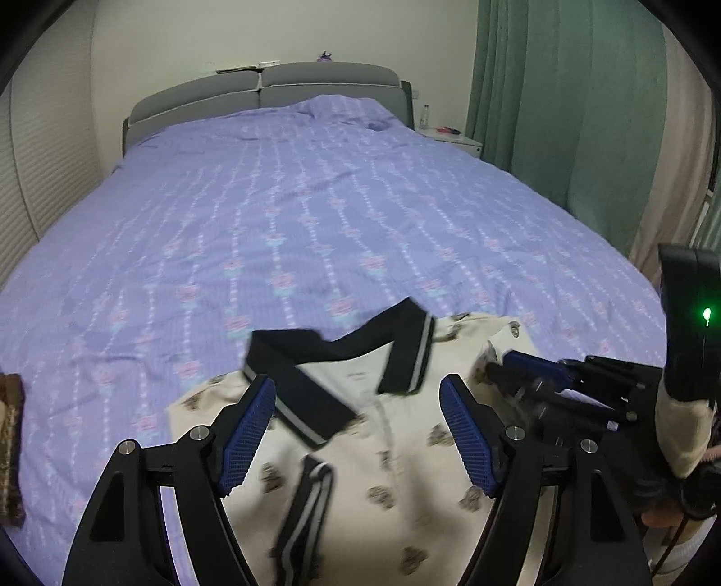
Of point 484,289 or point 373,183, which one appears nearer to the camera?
point 484,289

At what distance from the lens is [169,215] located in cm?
39.4

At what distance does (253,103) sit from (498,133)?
5.138ft

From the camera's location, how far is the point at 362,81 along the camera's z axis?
1.292m

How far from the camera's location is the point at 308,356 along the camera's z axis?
0.709ft

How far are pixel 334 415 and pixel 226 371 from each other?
0.098 meters

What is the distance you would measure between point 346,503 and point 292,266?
0.236 m

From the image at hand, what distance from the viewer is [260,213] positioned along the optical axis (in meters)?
0.379

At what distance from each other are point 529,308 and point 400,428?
0.691 feet

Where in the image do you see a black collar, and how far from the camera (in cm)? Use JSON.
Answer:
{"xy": [312, 347], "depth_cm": 22.1}

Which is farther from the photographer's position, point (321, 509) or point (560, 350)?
point (560, 350)

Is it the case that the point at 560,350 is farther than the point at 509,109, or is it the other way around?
the point at 509,109

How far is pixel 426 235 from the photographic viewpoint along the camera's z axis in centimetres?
36.2

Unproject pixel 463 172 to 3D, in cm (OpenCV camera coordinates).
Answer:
(27.9, -34.6, 62.0)

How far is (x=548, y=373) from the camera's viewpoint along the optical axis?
13.4 cm

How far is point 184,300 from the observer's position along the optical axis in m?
0.252

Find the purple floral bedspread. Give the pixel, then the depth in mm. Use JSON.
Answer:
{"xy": [316, 217], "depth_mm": 382}

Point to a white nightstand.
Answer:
(451,140)

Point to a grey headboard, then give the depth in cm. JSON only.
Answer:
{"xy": [271, 90], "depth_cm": 119.5}

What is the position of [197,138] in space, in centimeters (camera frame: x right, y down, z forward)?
(-71.1, -75.1, 91.7)

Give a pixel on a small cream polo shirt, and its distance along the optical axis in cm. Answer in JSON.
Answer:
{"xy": [406, 455], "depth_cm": 17.6}

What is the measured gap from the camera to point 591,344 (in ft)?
0.809
